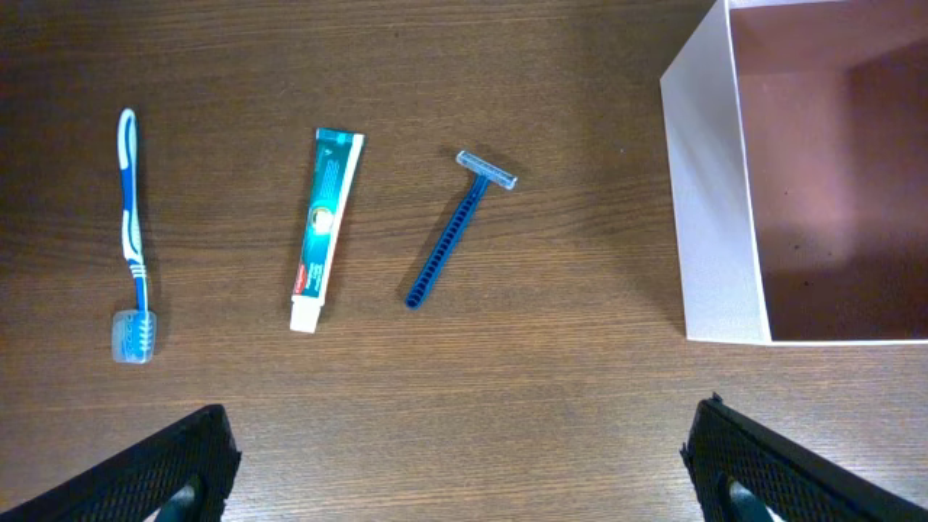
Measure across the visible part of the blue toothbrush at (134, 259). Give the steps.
Real size ≈ 18.4 cm
Edges: (134, 113), (134, 363)
Size in pixels = 363 - 113 = 250 px
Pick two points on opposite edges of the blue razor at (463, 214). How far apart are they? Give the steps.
Real size ≈ 11.0 cm
Edges: (417, 308), (489, 164)
Size in pixels = sqrt((489 - 417)^2 + (308 - 164)^2) = 161 px
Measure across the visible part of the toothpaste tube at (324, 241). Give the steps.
Real size ≈ 14.6 cm
Edges: (310, 333), (341, 130)
Size in pixels = sqrt((341 - 310)^2 + (333 - 130)^2) = 205 px
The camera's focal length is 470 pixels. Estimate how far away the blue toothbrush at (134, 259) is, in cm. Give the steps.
Depth = focal length * real size / size in pixels = 470 * 18.4 / 250 = 34.6 cm
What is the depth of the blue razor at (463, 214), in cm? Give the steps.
Depth = focal length * real size / size in pixels = 470 * 11.0 / 161 = 32.1 cm
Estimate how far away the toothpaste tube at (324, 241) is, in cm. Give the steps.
Depth = focal length * real size / size in pixels = 470 * 14.6 / 205 = 33.5 cm
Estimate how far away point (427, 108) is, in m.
0.35
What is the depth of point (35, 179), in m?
0.35
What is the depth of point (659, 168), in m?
0.34
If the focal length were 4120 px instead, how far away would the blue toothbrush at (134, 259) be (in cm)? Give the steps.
Depth = focal length * real size / size in pixels = 4120 * 18.4 / 250 = 303.2 cm
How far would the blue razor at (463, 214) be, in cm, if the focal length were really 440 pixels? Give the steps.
Depth = focal length * real size / size in pixels = 440 * 11.0 / 161 = 30.1 cm
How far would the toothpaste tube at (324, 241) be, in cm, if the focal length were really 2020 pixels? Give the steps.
Depth = focal length * real size / size in pixels = 2020 * 14.6 / 205 = 143.9 cm
